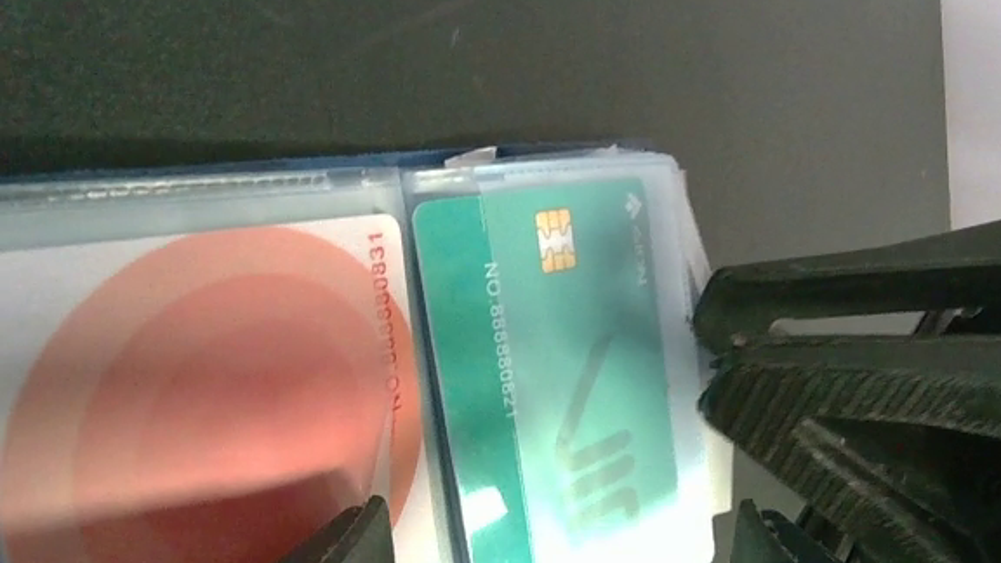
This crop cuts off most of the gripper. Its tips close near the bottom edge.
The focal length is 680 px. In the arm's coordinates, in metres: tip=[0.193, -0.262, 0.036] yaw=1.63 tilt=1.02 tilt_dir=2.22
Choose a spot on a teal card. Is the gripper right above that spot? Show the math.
Teal card: at (539, 282)
Spot straight below the gripper: (450, 519)
Offset right in the picture ≈ 0.017 m
Offset up in the picture ≈ 0.039 m
Picture right, in the arm's axes = (cos(yaw), sin(yaw)) = (cos(1.63), sin(1.63)) = (-0.059, 0.998)
Picture up, in the arm's axes = (-sin(yaw), cos(yaw)) = (-0.998, -0.059)
Move = offset right × picture right + offset up × picture up = 0.017 × (-0.059, 0.998) + 0.039 × (-0.998, -0.059) = (-0.040, 0.015) m
Target = tip + move = (0.193, -0.262) + (-0.040, 0.015) = (0.153, -0.247) m
Length of the move = √((-0.040)² + 0.015²) = 0.043 m
Lined up (within 0.02 m)? 0.043 ≥ 0.02, so no
